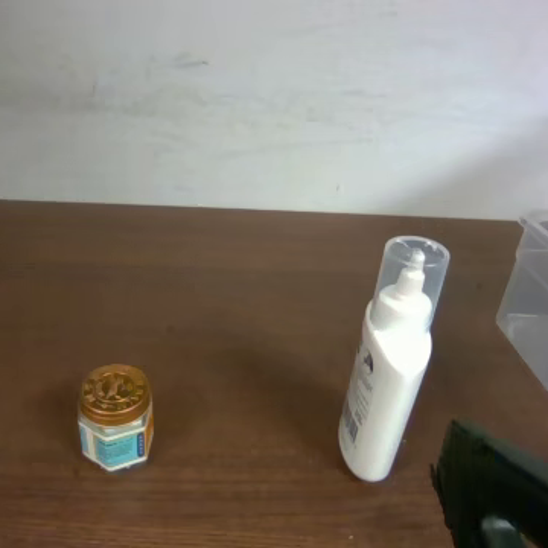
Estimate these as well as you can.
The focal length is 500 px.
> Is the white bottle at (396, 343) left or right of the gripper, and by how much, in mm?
About 93 millimetres to the right, I think.
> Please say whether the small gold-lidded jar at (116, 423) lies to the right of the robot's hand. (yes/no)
No.
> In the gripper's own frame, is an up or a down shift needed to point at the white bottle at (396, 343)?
For pointing at the white bottle at (396, 343), the required vertical shift in the tool frame is down.
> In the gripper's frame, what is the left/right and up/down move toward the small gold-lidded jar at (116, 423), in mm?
Shift 47 millimetres to the left and 116 millimetres down.
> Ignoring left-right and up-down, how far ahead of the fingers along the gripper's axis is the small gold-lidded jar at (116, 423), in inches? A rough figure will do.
5 inches.
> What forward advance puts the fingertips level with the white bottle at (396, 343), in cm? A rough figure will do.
About 13 centimetres along the axis.
